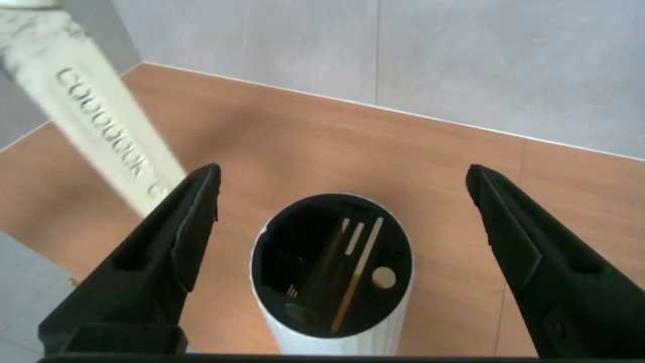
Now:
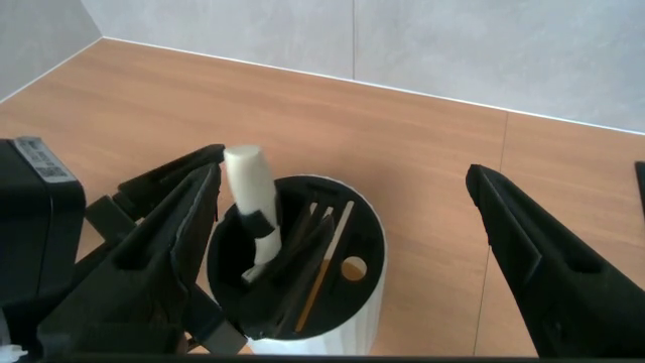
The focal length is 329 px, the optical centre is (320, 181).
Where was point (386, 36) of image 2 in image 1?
[409, 66]
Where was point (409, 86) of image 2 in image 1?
[430, 112]
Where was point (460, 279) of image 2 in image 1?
[479, 299]
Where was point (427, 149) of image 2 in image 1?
[447, 173]
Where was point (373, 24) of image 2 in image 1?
[397, 55]
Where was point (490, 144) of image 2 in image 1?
[508, 170]
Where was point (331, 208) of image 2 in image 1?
[362, 223]
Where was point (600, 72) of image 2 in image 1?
[615, 103]
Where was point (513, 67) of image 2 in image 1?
[530, 97]
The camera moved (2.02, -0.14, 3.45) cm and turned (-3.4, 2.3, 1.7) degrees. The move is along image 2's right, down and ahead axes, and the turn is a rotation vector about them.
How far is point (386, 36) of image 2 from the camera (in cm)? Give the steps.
Same point in image 1: (409, 66)
Lens distortion: small
Without the rotation = (409, 66) rotated by (3.4, -2.3, -1.7) degrees = (393, 42)
Disparity in x = 393 - 386 = 7 px, too small to triangulate
Depth by eye ~ 61.5 cm
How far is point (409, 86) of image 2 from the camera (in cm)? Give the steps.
Same point in image 1: (430, 112)
Lens distortion: small
Without the rotation = (430, 112) rotated by (3.4, -2.3, -1.7) degrees = (415, 89)
Disparity in x = 415 - 409 = 6 px, too small to triangulate
Depth by eye ~ 67.3 cm
